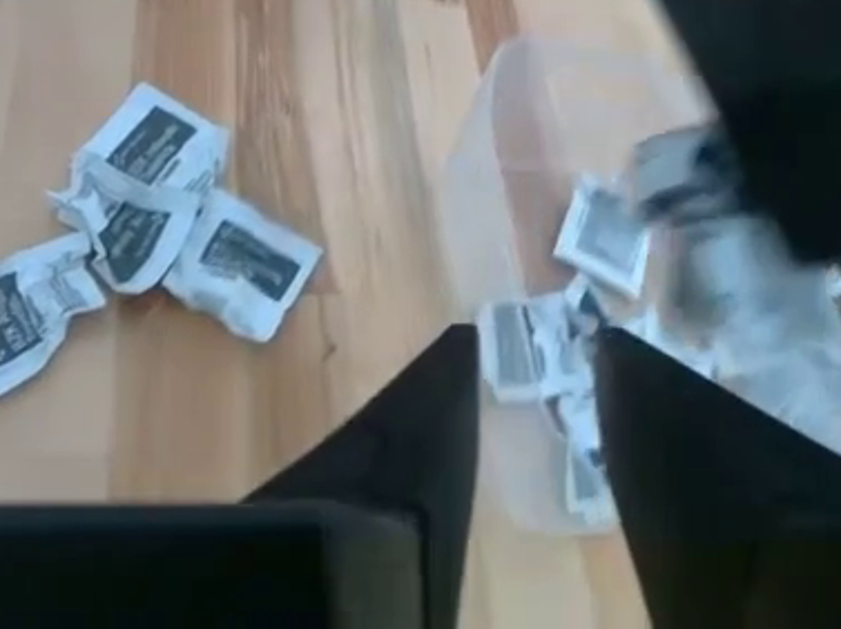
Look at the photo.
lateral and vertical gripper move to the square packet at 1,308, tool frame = 0.17 m left; 0.05 m down
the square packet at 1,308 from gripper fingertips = 0.21 m
